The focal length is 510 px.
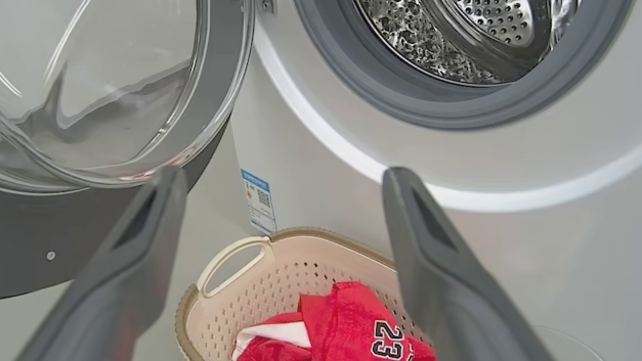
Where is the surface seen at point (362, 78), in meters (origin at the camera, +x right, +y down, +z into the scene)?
(0.042, -0.109, 0.535)

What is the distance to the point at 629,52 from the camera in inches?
14.79

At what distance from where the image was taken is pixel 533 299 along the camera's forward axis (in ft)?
1.677

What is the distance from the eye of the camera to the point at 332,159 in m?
0.608

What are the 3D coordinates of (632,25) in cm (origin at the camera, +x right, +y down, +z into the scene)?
(21.3, -10.8, 36.6)

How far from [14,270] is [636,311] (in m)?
0.504

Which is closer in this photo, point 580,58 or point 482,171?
point 580,58

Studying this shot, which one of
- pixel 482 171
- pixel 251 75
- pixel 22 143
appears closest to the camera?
pixel 22 143

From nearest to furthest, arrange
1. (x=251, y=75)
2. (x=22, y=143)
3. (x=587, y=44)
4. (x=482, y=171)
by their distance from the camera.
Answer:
1. (x=22, y=143)
2. (x=587, y=44)
3. (x=482, y=171)
4. (x=251, y=75)

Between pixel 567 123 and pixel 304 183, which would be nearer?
pixel 567 123

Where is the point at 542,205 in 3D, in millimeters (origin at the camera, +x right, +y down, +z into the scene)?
(189, 20, 459)

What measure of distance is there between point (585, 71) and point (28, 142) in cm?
41.1

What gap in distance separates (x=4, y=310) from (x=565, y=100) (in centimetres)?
81.4

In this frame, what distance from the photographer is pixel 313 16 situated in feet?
1.794

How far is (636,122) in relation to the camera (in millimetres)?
393

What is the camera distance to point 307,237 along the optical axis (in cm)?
63.0

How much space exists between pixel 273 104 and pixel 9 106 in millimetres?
351

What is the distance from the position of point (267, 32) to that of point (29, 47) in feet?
1.053

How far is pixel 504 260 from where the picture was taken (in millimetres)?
510

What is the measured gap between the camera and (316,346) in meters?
0.547

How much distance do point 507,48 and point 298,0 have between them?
41.1 centimetres

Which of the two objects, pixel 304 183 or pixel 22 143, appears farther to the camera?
pixel 304 183

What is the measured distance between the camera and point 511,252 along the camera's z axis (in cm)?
50.1
